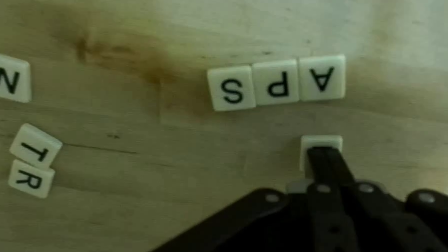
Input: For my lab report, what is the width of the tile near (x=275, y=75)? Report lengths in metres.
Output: 0.018 m
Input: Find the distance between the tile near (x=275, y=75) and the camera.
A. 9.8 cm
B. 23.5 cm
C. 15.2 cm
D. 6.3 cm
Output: C.
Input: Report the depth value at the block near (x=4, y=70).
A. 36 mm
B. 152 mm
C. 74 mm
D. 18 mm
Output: B.
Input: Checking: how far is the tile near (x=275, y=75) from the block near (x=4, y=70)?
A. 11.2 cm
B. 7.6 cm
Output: A.
